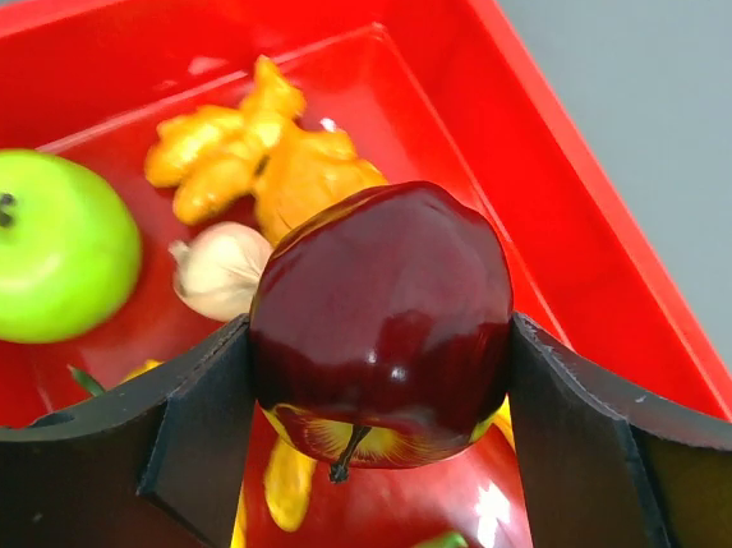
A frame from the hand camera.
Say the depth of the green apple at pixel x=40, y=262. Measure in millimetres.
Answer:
About 191mm.
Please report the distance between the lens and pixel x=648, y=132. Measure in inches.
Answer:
About 13.0in.
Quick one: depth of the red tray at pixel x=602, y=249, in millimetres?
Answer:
About 233mm.
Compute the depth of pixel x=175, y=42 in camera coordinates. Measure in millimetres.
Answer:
About 246mm.
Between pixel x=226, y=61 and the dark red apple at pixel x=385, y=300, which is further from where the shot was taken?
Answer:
Pixel x=226, y=61.
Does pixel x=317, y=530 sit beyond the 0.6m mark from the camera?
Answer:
No.
